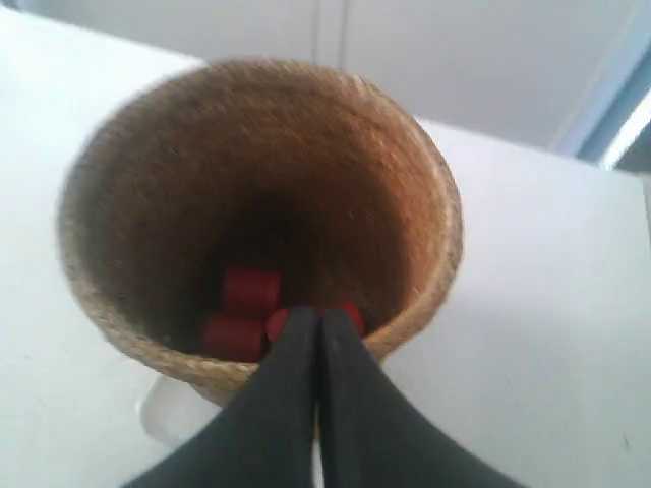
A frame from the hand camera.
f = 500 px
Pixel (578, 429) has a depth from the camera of 49.1 cm.
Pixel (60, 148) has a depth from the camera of 69.2 cm.
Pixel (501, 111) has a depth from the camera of 86.6 cm.
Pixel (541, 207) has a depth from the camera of 66.3 cm.
